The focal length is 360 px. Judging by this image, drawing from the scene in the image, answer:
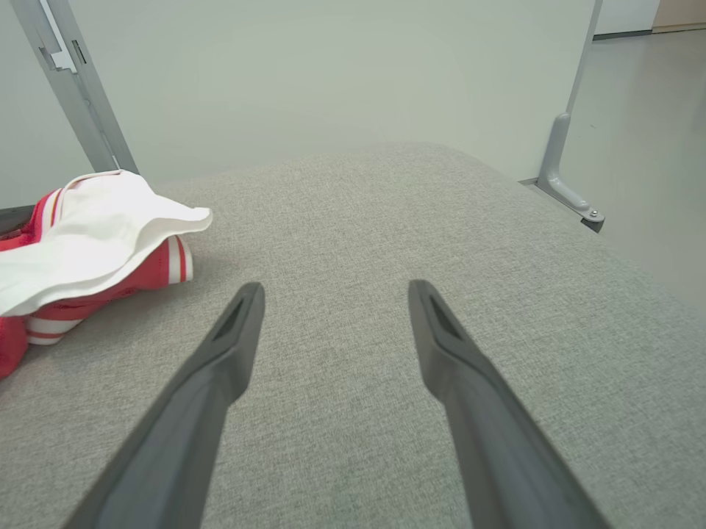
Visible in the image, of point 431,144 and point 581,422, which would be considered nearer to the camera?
point 581,422

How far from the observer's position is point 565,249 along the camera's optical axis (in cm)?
28.8

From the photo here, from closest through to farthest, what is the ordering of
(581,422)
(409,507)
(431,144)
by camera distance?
1. (409,507)
2. (581,422)
3. (431,144)

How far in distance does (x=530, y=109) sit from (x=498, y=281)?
2.565 feet

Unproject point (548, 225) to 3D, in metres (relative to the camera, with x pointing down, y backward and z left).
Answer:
(-0.032, -0.315, -0.163)

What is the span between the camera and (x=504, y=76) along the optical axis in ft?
2.62

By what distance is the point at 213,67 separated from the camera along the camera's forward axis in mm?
614

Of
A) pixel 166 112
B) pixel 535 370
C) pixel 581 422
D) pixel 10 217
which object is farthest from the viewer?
pixel 166 112

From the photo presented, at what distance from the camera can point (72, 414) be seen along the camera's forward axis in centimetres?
17.6

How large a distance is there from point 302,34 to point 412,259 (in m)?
0.56

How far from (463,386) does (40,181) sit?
2.712ft

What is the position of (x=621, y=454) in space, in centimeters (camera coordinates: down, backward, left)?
(8.7, -17.2, -12.3)

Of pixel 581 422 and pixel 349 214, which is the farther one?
pixel 349 214

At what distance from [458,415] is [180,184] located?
42.0 centimetres

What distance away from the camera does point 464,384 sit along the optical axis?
0.243 feet

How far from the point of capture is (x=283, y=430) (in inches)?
6.88

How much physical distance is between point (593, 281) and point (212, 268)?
27.0cm

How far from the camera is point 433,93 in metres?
0.77

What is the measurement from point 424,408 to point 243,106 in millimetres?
657

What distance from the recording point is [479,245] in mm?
287

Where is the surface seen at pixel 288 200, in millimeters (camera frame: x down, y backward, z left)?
(-62, -347, 63)

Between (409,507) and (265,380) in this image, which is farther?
(265,380)

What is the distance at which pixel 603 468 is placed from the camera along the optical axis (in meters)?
0.17
